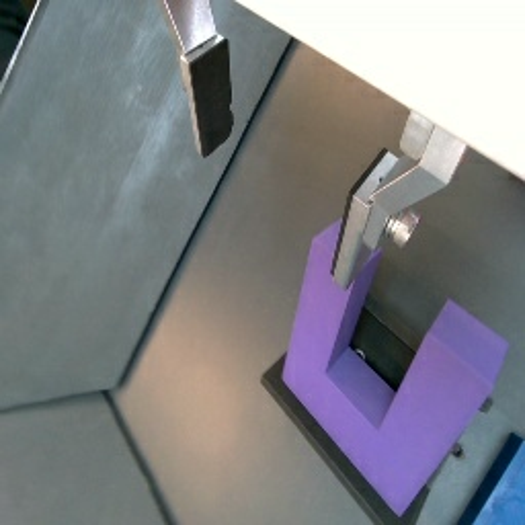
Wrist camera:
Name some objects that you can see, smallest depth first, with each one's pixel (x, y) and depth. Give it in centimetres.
1. purple U-shaped block: [396, 439]; 17.9 cm
2. black base plate: [368, 499]; 19.9 cm

